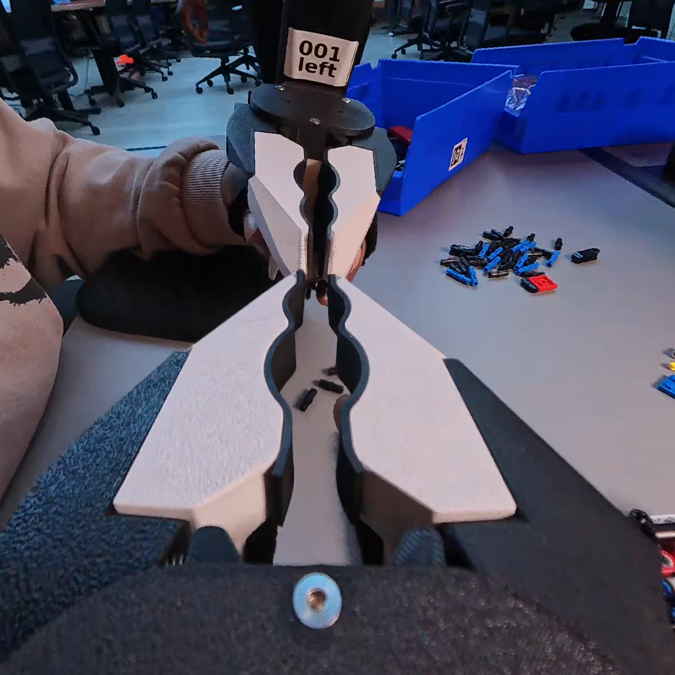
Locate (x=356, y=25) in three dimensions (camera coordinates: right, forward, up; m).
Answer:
(0.010, 0.207, 0.165)

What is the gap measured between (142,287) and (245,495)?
29.8cm

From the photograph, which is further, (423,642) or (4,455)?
(4,455)

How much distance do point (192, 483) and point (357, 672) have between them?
36mm

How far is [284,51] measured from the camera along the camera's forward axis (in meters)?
0.221

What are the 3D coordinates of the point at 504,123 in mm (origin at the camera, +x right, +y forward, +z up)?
(232, 563, 301)

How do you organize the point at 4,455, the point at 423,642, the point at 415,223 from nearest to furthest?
the point at 423,642 < the point at 4,455 < the point at 415,223

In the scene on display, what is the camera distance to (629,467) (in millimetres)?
222

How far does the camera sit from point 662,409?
248mm

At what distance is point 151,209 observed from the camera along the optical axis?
31.7 centimetres

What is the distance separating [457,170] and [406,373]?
0.503m

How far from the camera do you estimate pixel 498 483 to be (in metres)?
0.070

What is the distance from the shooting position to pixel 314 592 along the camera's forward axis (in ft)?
0.177

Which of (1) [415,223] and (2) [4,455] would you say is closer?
(2) [4,455]

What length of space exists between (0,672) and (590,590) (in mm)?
72

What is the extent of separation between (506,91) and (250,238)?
0.477 m

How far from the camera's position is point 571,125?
1.783 feet

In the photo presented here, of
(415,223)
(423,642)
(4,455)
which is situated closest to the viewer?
(423,642)

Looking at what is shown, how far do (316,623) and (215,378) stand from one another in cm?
5.0

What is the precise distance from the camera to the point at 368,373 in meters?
0.092

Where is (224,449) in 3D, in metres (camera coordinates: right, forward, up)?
(-0.020, 0.073, -0.020)

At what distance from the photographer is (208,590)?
0.169 feet
